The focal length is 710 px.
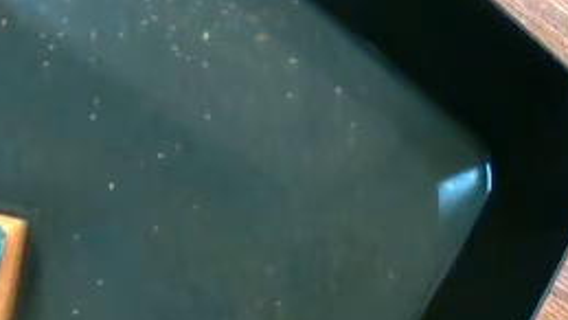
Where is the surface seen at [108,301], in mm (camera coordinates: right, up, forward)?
(-45, -36, 176)

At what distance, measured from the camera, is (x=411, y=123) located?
0.718 ft

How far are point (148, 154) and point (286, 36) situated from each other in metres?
0.054

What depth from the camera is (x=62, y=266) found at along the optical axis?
0.174m

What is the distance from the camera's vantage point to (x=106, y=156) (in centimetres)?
18.5

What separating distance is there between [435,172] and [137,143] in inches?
3.53

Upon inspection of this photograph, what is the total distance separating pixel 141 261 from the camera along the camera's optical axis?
18.1 cm

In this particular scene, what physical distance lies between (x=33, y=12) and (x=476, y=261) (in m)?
0.139

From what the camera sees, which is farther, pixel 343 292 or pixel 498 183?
pixel 498 183

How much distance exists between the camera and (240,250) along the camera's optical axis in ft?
0.628

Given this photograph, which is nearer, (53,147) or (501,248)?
(53,147)

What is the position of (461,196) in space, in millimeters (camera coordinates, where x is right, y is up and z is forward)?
(54, -11, 219)

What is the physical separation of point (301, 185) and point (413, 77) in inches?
1.93

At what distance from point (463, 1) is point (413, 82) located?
0.112 feet

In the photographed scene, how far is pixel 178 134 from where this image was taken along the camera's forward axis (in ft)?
0.634

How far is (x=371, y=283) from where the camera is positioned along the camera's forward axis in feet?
0.665

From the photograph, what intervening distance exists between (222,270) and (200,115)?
4.3 cm

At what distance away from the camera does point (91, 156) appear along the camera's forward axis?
7.22 inches

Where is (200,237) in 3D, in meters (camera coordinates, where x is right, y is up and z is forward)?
(-0.022, -0.021, 0.188)

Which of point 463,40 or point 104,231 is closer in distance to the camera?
point 104,231

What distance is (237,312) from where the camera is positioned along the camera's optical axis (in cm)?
18.7
